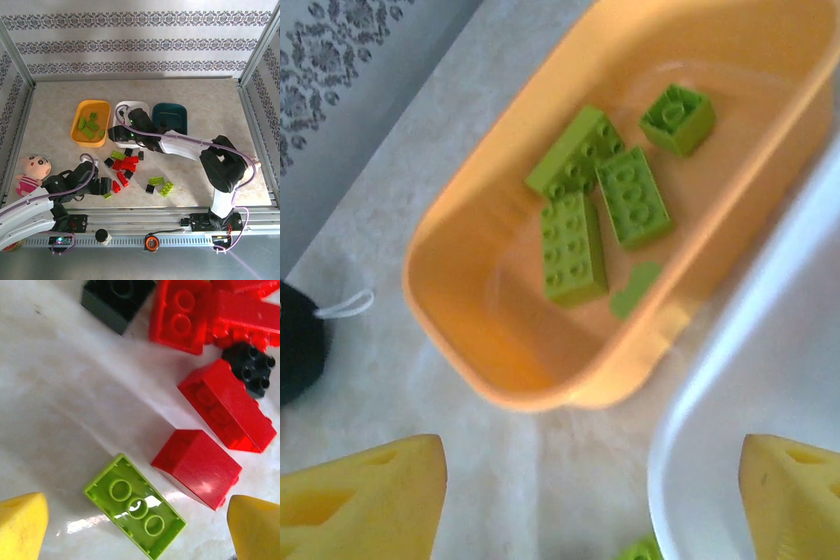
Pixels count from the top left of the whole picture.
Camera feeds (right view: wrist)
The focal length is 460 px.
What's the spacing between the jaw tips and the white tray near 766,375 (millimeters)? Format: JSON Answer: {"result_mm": 125}
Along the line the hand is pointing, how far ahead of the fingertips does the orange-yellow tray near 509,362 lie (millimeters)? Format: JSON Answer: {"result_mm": 136}
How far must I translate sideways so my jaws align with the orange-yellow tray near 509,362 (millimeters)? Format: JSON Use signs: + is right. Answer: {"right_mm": -44}
